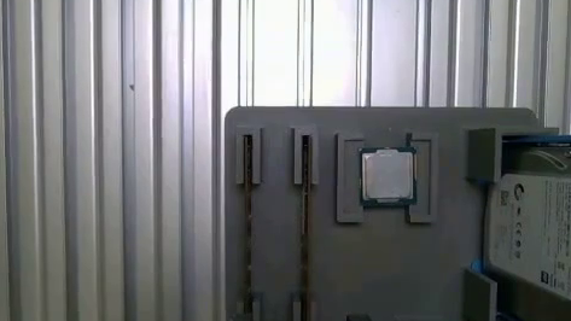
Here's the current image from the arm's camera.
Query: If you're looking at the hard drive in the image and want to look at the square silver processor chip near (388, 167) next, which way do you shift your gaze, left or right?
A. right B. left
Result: B.
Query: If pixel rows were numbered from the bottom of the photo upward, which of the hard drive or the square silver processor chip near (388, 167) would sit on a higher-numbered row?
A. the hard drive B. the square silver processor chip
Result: B.
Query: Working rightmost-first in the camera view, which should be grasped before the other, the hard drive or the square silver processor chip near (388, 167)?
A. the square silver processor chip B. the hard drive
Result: B.
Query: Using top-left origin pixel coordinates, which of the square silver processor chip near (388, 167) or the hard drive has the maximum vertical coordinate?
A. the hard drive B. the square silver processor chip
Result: A.
